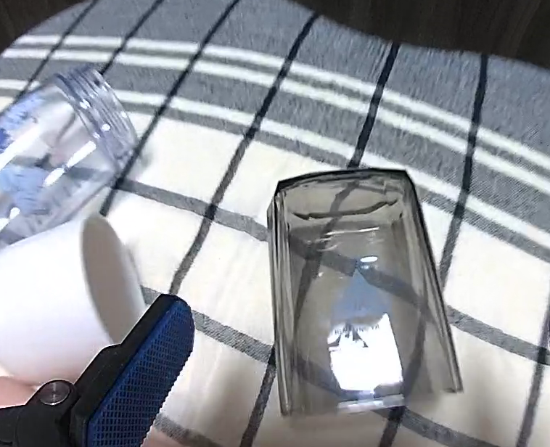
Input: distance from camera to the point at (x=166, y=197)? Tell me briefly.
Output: Its depth is about 0.239 m.
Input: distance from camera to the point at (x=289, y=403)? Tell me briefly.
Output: Its depth is about 0.190 m.
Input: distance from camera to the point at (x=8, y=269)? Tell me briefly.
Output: Its depth is about 0.160 m.
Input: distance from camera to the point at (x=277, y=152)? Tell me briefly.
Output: Its depth is about 0.244 m.
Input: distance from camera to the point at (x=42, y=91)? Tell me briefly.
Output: Its depth is about 0.194 m.
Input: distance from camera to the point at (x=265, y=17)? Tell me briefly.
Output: Its depth is about 0.293 m.
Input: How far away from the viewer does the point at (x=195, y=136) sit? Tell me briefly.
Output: It's 0.254 m away.
